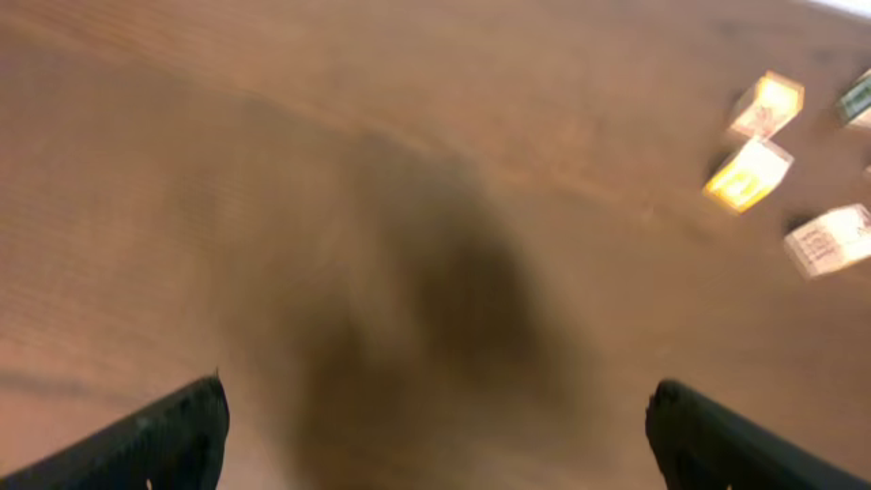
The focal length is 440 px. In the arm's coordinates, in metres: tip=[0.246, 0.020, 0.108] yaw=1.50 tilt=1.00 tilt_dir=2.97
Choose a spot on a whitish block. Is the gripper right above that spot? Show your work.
Whitish block: at (830, 244)
Where the gripper would land: (392, 454)
Gap right in the picture ≈ 0.260 m
Gap up in the picture ≈ 0.121 m
Picture right, in the arm's axes = (cos(yaw), sin(yaw)) = (cos(1.50), sin(1.50)) = (0.071, 0.997)
Picture up, in the arm's axes = (-sin(yaw), cos(yaw)) = (-0.997, 0.071)
Move = gap right * picture right + gap up * picture up = 0.260 * (0.071, 0.997) + 0.121 * (-0.997, 0.071) = (-0.102, 0.268) m
Goal = tip + move = (0.246, 0.020) + (-0.102, 0.268) = (0.144, 0.288) m
Length of the move = sqrt((-0.102)^2 + 0.268^2) = 0.287 m
Lined up (within 0.02 m)? 0.287 >= 0.02, so no
